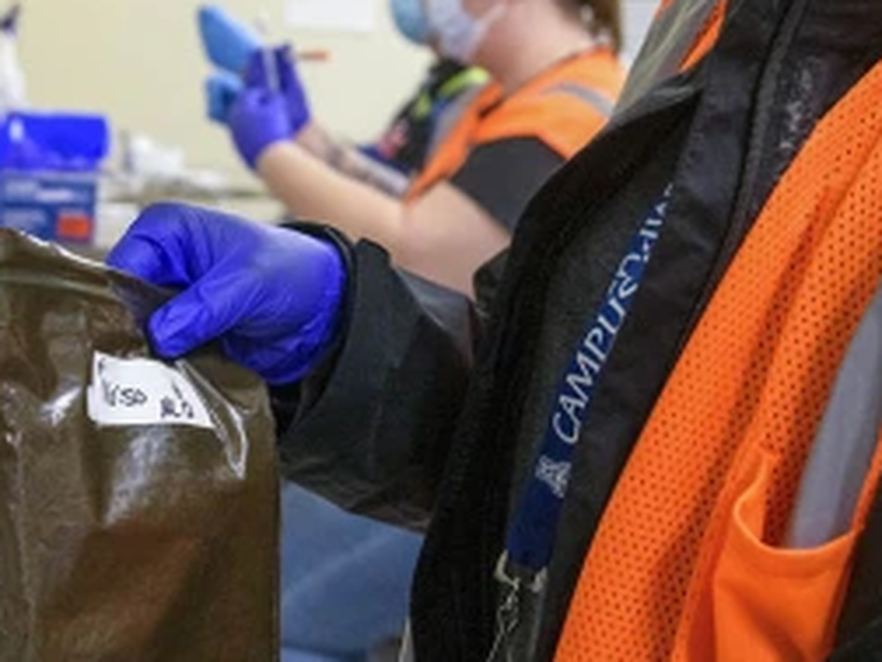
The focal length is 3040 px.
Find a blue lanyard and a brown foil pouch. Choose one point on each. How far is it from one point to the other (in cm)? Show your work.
Blue lanyard: pixel (572, 418), depth ≈ 151.8 cm
Brown foil pouch: pixel (131, 548), depth ≈ 141.4 cm
Offset in the image plane ≈ 22.6 cm
Depth offset = 151.8 - 141.4 = 10.4 cm
Straight-line distance = sqrt(offset in the image plane^2 + depth offset^2) = sqrt(22.6^2 + 10.4^2) = 24.9 cm
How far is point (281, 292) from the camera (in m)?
1.678
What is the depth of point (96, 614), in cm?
140.6
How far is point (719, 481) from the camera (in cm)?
139.9
